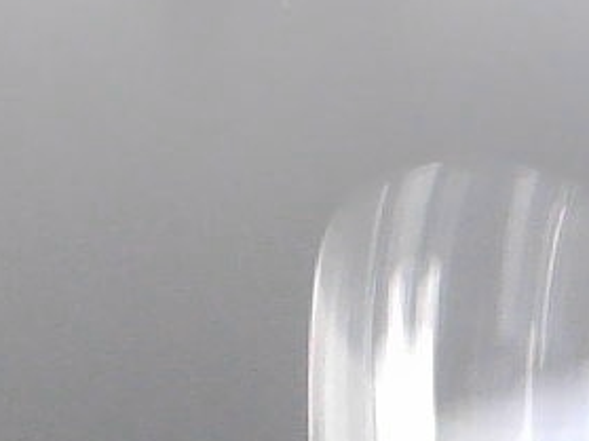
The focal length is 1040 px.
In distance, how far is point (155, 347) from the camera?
33.3 cm

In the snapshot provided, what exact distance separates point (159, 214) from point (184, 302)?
52mm

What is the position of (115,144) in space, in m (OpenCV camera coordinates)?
(-0.074, -0.031, 0.430)

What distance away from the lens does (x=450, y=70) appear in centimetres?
49.4

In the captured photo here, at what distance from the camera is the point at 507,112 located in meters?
0.455

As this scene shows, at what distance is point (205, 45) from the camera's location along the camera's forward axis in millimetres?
510

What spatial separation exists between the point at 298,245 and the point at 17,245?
10.1 cm

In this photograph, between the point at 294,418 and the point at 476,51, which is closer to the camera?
the point at 294,418

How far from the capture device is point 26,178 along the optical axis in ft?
1.343

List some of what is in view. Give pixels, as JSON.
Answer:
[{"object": "smeared beaker", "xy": [492, 414]}]

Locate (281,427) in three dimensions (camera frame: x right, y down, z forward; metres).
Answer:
(-0.004, 0.062, 0.309)

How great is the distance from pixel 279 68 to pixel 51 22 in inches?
4.71

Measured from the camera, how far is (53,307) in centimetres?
34.8

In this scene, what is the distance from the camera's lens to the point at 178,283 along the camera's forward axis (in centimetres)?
35.7

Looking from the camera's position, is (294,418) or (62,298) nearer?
(294,418)

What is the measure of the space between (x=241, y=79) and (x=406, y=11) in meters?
0.116

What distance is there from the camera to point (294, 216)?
0.391 meters
